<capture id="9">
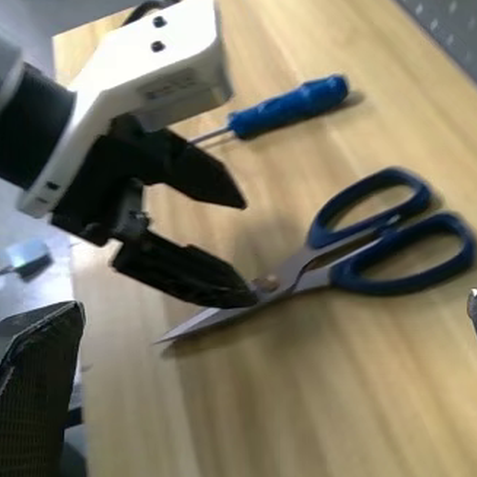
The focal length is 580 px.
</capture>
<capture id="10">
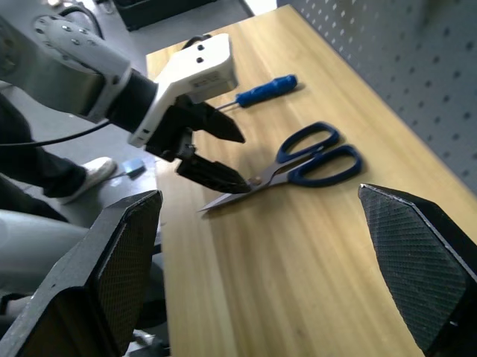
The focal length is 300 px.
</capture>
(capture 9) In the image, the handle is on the right.
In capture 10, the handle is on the right.
